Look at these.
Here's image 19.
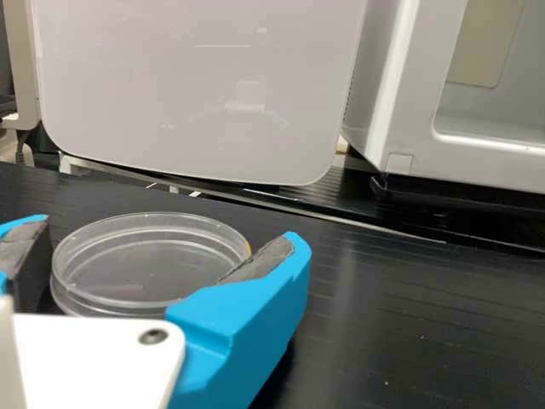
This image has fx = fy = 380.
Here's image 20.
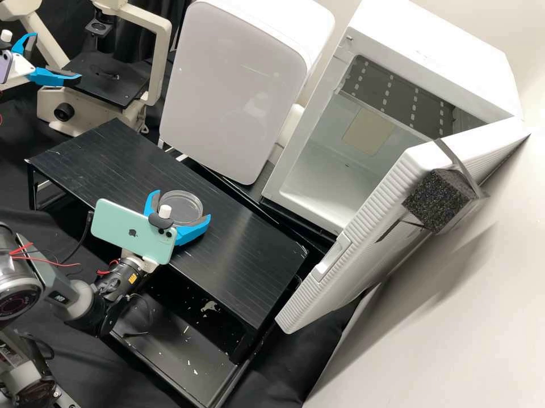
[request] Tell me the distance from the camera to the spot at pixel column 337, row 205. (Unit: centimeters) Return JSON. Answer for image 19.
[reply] {"result_cm": 34.7}
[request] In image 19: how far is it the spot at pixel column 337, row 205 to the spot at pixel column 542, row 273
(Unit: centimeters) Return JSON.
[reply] {"result_cm": 15.8}
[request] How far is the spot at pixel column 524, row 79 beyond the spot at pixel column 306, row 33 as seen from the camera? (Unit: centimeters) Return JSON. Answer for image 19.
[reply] {"result_cm": 21.9}
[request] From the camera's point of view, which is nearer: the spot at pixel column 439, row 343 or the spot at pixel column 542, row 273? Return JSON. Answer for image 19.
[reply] {"result": "spot at pixel column 439, row 343"}
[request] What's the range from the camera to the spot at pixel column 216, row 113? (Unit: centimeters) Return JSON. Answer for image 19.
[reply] {"result_cm": 33.9}
